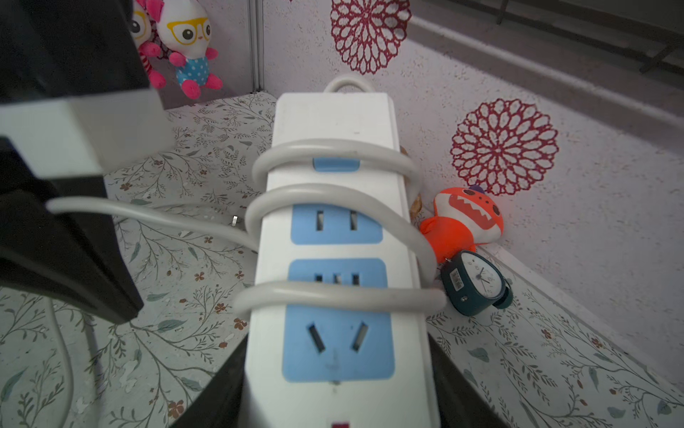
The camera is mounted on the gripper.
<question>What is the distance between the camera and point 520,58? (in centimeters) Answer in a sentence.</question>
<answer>Along the camera's viewing axis, point 520,58 is 37.8 centimeters out.</answer>
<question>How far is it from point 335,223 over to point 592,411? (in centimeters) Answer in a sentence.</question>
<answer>A straight line from point 335,223 to point 592,411 would be 50.8 centimeters long.</answer>
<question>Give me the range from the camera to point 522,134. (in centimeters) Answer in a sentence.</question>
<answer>The depth of point 522,134 is 41.6 centimeters.</answer>
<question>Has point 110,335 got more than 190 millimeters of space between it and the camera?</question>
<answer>Yes.</answer>
